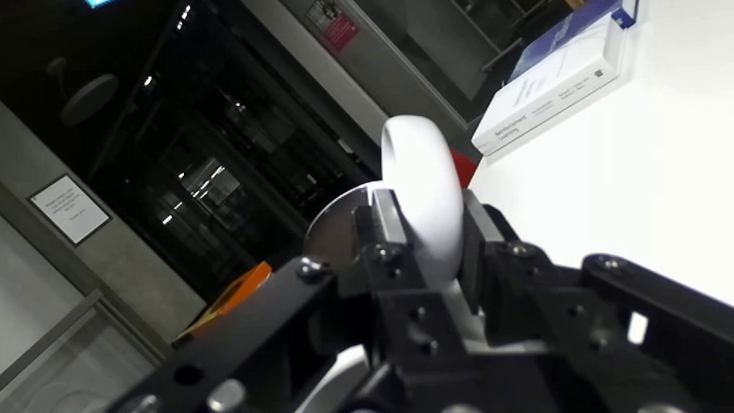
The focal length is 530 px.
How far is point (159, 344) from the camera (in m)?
2.460
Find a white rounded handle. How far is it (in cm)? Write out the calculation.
Pixel: (417, 160)
Endpoints: (400, 208), (459, 188)
Size in pixels = sqrt((459 - 400)^2 + (208 - 188)^2) = 62 px
True size ≈ 1.8 cm
Depth = focal length * true size / size in pixels = 530 * 1.8 / 62 = 15.4 cm
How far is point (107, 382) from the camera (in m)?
2.366
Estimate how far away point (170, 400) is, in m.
0.084
